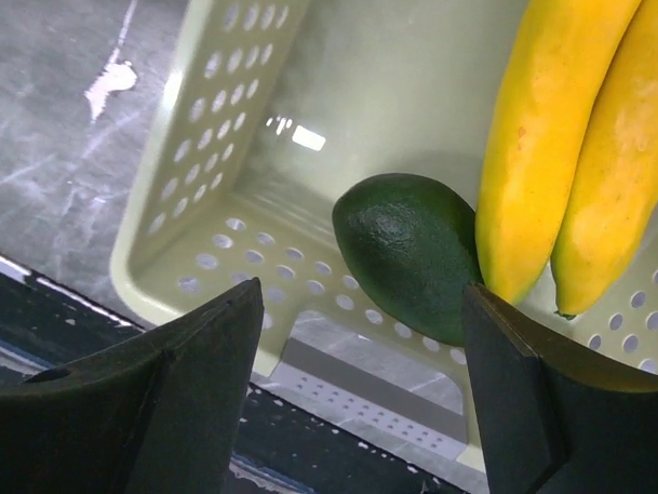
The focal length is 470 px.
distance camera to the avocado: 17.8 cm
distance camera to the basket: 20.4 cm
the avocado est. width: 6.0 cm
